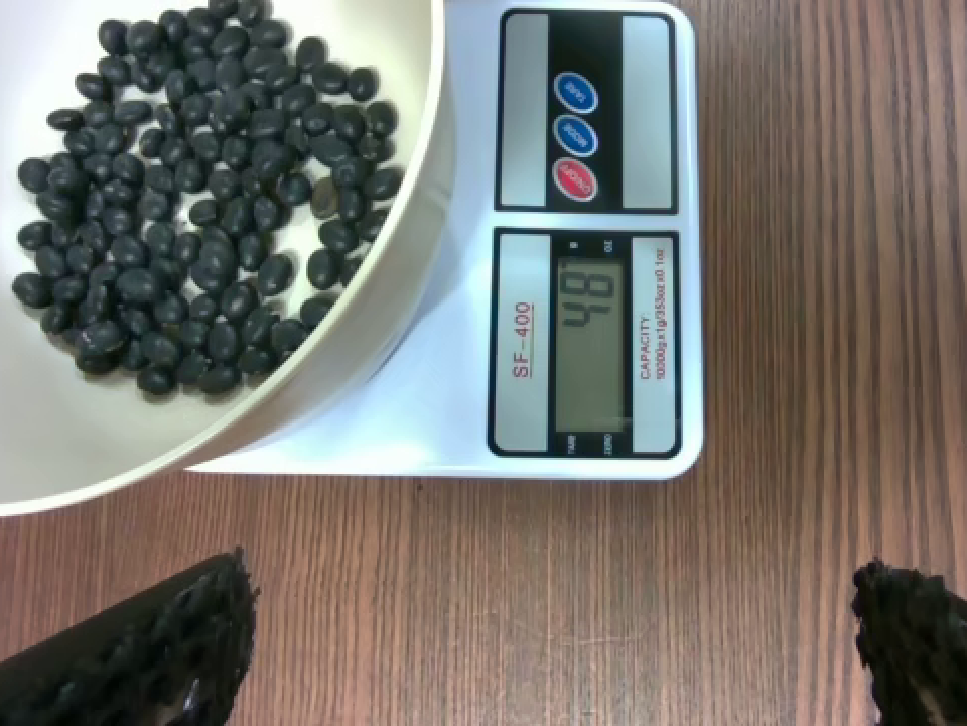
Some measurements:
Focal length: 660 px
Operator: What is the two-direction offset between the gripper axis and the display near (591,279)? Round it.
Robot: The move is 1 cm to the right and 1 cm up.
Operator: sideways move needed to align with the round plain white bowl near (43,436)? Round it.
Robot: About 13 cm to the left.
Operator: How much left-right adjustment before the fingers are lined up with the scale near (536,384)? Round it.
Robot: About 1 cm to the left, I think.
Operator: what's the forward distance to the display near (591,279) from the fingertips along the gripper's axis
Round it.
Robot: Close to 12 cm.
